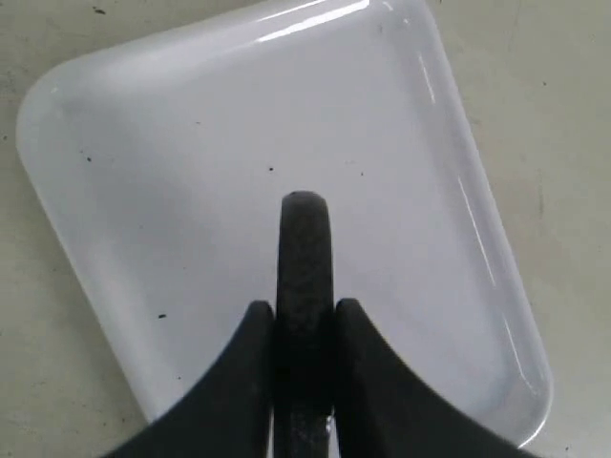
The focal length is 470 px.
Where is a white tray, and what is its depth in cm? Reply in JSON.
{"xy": [166, 142], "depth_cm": 20.6}
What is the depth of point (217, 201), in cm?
21.3
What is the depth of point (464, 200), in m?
0.255
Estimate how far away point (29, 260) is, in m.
0.192
